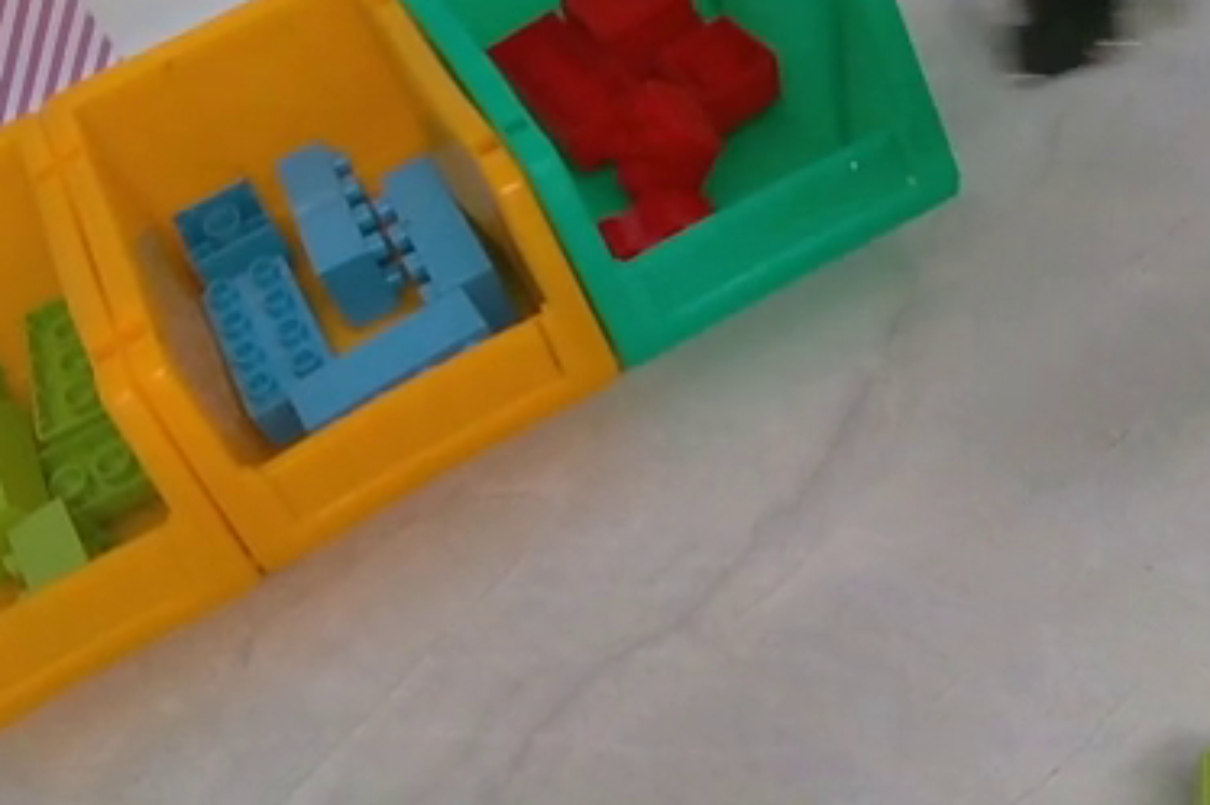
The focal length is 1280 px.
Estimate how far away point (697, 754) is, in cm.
34.3
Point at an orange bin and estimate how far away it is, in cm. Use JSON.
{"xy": [321, 63], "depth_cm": 44.3}
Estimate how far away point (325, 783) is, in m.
0.359
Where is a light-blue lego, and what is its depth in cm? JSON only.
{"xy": [266, 324], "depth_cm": 42.3}
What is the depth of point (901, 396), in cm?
39.1
